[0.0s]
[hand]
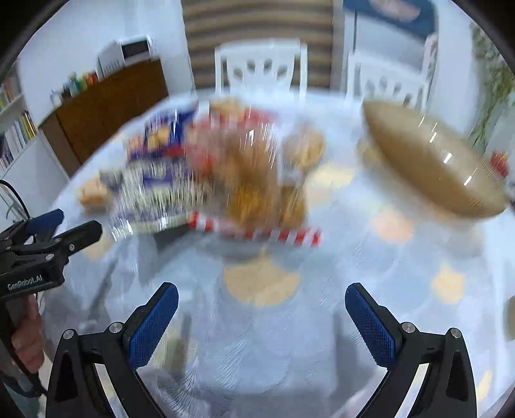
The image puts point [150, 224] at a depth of 5 in.
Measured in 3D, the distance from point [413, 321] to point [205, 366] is 7 in.
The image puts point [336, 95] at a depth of 19 in.
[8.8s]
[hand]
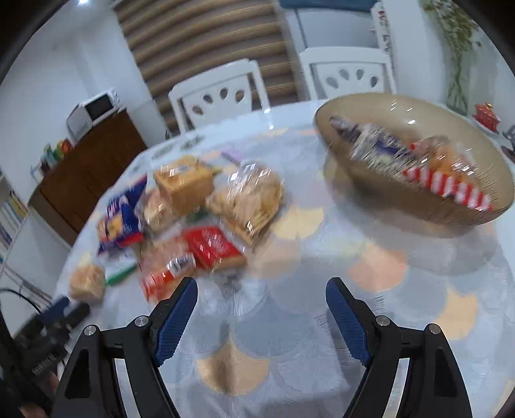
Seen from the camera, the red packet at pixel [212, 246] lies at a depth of 7 in.
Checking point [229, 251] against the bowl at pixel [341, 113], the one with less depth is point [229, 251].
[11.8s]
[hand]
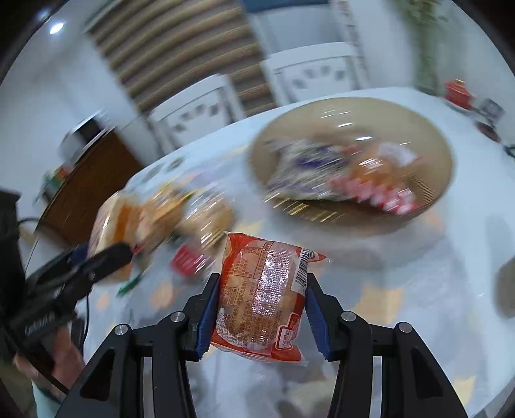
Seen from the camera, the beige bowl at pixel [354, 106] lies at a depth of 10 in.
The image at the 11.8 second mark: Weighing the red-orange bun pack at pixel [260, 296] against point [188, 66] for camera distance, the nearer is the red-orange bun pack at pixel [260, 296].
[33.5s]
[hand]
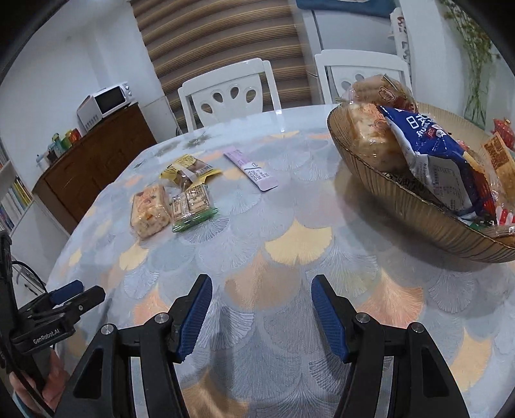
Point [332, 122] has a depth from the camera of 6 in.
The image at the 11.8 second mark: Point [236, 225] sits 11 in from the camera.
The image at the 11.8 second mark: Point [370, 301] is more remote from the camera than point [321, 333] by 3 in.
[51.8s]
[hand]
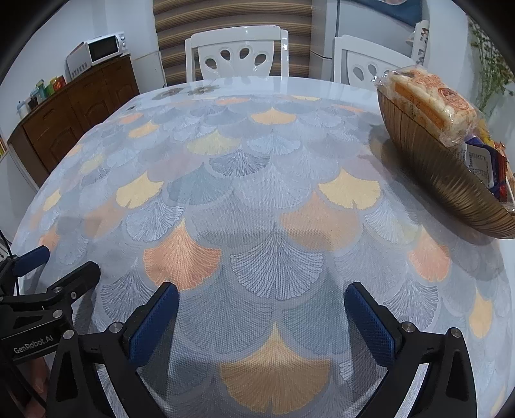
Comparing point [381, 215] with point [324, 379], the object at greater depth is point [381, 215].
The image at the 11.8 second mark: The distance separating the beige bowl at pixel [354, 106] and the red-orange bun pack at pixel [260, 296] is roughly 13 in.
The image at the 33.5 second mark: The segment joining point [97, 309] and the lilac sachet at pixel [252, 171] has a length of 10 in.
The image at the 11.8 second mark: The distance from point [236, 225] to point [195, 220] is 2 in.
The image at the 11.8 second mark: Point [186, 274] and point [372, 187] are 10 in apart.
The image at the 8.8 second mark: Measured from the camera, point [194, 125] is 27 in away.
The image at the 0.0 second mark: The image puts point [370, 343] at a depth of 3 in.
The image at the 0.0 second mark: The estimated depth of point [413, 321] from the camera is 5 in.
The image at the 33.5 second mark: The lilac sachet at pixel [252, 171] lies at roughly 10 in from the camera.
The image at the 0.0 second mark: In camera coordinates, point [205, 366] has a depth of 4 in.
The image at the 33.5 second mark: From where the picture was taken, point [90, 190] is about 37 in away.
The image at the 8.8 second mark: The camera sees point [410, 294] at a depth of 5 in.
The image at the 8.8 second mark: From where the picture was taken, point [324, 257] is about 6 in away.
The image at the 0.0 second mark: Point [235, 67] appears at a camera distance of 24 in.
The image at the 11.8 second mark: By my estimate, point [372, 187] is 7 in from the camera.
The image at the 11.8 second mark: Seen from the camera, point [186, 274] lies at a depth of 10 in.
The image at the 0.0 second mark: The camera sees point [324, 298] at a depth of 5 in.
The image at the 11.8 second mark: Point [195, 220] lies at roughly 10 in from the camera.
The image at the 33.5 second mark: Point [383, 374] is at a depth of 3 in.
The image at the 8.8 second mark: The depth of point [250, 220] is 7 in.
